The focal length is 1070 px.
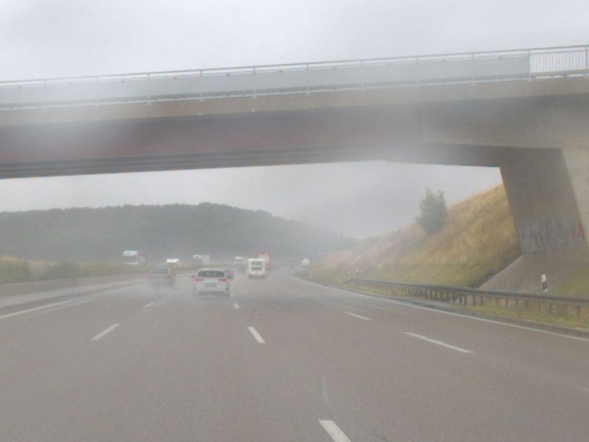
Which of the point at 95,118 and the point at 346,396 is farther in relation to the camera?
the point at 95,118

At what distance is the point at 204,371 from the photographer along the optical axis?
598 inches

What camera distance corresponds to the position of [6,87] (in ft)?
150

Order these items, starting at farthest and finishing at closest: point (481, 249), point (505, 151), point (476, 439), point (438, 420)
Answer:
point (481, 249)
point (505, 151)
point (438, 420)
point (476, 439)

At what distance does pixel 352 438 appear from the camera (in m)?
9.57

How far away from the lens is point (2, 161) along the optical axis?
47.0 meters

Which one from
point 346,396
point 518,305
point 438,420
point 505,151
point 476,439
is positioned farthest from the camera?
point 505,151

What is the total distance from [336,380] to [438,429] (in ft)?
15.6

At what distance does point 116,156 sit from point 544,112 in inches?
722

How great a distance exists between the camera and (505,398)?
1286cm

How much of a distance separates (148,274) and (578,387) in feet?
187

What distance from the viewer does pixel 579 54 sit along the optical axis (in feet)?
145

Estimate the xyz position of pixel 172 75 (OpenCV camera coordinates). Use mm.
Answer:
(-5167, -5857, 45343)

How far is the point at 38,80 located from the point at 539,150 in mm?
21713

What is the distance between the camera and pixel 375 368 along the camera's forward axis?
1683 cm

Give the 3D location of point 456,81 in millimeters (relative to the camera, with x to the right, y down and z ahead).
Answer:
(6623, -5453, 44680)

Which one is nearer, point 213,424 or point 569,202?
point 213,424

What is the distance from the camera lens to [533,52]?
146ft

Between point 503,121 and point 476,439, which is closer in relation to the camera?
point 476,439

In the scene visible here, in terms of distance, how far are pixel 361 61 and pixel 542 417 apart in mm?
34511

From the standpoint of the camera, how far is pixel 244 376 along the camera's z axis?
1485 cm

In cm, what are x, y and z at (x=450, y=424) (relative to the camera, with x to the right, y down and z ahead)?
(154, 191, 1061)

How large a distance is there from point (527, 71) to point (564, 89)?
163 centimetres
